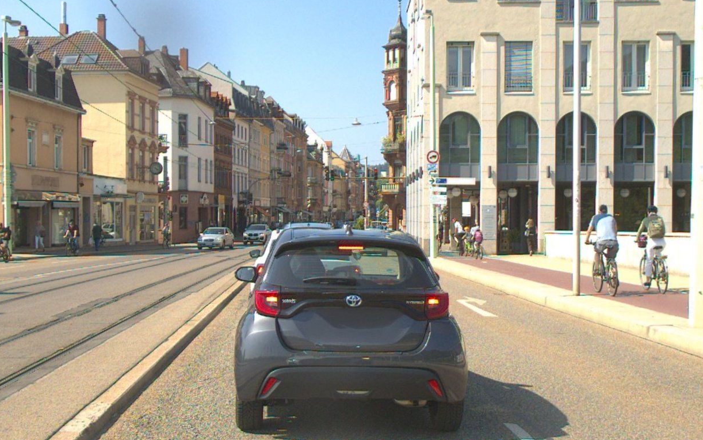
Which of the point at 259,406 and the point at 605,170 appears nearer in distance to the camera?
the point at 259,406

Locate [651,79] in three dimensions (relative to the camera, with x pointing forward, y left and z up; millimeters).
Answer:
(45894, -14672, 6556)

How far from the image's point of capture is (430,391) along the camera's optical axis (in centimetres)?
663

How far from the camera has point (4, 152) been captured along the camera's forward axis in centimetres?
4732

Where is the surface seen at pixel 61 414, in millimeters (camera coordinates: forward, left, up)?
(6948, 2188, -1399)

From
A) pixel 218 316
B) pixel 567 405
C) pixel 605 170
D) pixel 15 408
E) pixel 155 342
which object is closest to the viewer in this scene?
pixel 15 408

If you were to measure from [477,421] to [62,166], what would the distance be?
5202 centimetres

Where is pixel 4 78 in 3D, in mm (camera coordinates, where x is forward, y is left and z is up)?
(43279, 16271, 6317)

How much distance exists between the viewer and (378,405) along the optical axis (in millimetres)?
7960

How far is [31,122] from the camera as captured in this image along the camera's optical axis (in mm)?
50638

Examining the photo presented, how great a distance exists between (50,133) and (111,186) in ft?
35.4

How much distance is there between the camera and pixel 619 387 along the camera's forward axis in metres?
9.13

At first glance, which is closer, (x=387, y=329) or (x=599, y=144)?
(x=387, y=329)

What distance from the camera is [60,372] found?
9058 mm

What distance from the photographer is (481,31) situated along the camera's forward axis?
4593cm

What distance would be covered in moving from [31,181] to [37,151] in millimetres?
1843

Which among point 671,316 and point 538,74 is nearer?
point 671,316

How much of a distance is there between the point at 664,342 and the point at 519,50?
114 ft

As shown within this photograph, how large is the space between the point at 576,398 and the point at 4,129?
39.6 metres

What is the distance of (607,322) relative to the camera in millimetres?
15477

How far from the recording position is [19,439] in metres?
6.23

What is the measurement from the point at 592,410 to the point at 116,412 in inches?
160

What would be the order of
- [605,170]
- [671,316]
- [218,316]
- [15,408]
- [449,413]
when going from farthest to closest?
[605,170] > [218,316] > [671,316] > [15,408] > [449,413]
